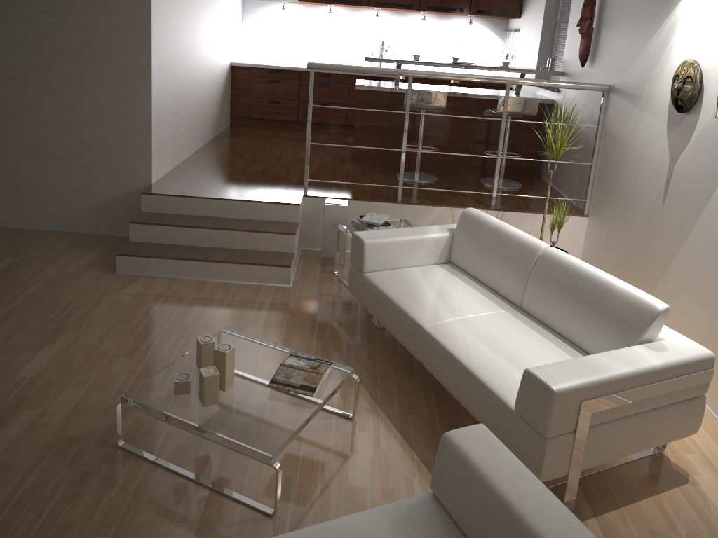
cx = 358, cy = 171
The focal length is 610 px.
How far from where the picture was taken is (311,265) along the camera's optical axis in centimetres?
467

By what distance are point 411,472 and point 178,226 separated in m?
2.56

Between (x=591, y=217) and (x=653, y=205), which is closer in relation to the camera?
(x=653, y=205)

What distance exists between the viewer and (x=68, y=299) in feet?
12.6

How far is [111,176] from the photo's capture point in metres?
4.87

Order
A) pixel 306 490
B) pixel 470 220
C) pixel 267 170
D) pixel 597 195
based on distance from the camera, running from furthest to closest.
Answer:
pixel 267 170, pixel 597 195, pixel 470 220, pixel 306 490

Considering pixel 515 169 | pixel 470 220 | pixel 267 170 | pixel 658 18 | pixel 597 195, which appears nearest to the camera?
pixel 470 220

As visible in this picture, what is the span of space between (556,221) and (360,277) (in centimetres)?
155

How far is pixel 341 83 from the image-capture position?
7647mm

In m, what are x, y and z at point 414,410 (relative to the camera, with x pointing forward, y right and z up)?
(2.98, 0.27, -1.16)

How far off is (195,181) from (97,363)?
2114mm

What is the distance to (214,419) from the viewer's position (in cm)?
241

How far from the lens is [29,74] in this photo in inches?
184

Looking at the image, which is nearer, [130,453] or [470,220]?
[130,453]

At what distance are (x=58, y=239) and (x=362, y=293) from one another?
2643mm

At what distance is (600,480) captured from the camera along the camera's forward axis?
2.59m

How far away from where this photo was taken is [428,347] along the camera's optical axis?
2957 millimetres

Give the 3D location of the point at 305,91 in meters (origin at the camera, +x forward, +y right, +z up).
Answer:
(7.67, -0.67, 0.99)

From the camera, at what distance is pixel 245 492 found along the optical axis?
7.81 ft

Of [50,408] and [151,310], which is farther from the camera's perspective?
[151,310]

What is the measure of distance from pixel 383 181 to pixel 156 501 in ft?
11.7

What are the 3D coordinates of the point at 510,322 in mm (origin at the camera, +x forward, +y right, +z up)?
(3085, 763, -763)

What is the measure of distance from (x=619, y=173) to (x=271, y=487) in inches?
128
